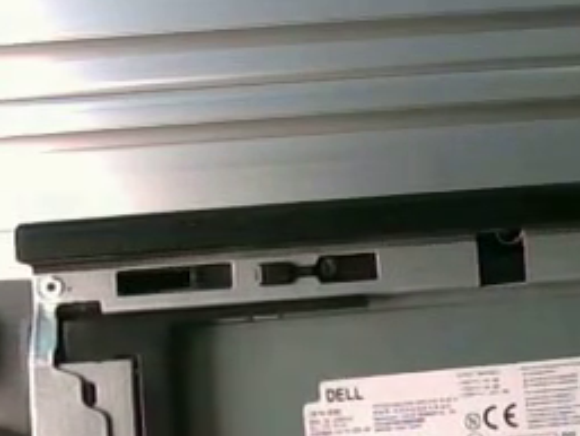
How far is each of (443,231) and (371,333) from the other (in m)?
0.03

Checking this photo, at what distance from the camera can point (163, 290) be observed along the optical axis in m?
0.21

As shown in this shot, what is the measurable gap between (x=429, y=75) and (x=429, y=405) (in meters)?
0.21

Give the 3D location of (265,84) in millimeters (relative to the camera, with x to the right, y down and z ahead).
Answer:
(-9, -56, 397)

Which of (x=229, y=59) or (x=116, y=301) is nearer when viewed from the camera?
(x=116, y=301)

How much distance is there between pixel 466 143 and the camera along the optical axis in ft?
1.25

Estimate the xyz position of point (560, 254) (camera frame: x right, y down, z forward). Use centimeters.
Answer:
(6.3, 0.8, 20.3)

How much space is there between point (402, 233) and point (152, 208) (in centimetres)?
20.4

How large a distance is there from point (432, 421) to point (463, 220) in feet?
0.16

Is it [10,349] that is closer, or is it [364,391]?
[364,391]

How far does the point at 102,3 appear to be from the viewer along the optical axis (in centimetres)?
41.2

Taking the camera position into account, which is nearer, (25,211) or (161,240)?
(161,240)

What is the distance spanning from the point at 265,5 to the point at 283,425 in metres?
0.24

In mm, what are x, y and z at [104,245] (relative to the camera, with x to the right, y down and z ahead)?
(-42, 7, 214)

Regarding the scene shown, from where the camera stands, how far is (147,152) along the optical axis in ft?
1.30

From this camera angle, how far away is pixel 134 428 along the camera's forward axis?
0.668ft

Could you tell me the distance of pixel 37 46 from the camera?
0.41 m

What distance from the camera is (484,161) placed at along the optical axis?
1.246 feet

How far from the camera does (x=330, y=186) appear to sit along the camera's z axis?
385mm

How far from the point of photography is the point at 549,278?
203mm

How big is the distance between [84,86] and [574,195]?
257 mm
